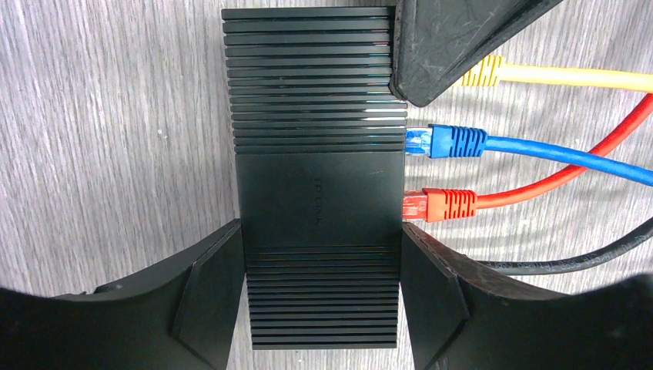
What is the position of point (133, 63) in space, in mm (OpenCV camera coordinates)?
(-79, -50, 135)

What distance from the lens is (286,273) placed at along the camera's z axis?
0.449ft

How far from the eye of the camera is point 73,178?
14.4 centimetres

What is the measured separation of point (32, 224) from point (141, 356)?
0.126m

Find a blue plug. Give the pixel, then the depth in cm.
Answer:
[450,141], 13.1 cm

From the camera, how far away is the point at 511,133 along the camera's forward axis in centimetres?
16.7

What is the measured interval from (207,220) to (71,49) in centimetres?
8.8

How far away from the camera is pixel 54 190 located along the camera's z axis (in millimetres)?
144

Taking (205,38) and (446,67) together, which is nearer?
(446,67)

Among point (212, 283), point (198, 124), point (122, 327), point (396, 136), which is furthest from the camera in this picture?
point (198, 124)

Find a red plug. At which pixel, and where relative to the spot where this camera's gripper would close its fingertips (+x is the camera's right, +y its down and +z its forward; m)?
(447, 206), offset (0.054, -0.010, -0.009)

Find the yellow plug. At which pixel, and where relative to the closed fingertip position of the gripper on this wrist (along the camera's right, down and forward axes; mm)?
(483,72), offset (63, -61, -25)

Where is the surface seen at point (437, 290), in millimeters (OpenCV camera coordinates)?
(30, 28, 90)

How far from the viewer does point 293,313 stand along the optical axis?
0.141 metres

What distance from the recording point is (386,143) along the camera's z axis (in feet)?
0.405

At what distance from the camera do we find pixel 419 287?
10.6cm

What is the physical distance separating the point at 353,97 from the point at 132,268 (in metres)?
0.131

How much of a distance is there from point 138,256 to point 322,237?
0.092 m

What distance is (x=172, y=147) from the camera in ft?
0.480

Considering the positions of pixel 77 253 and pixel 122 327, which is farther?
pixel 77 253
